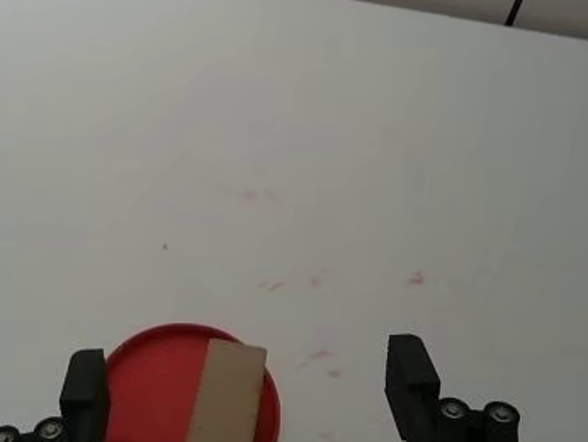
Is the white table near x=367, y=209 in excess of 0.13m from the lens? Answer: Yes
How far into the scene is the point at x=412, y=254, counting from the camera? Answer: Approximately 0.29m
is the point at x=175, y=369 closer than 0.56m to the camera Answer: Yes
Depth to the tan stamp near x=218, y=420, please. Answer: Approximately 0.19m
